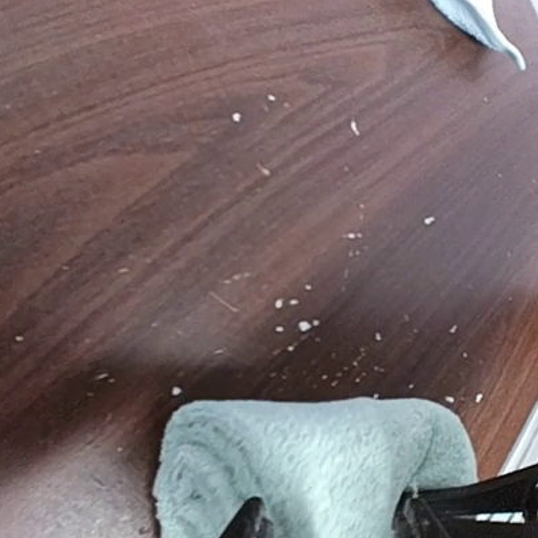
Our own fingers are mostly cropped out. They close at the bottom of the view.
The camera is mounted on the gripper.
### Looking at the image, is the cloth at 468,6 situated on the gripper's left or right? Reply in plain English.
Pretty sure it's right.

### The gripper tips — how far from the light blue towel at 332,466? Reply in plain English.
approx 33 millimetres

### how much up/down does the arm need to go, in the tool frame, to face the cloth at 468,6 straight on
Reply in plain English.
Shift 152 millimetres up to line up.

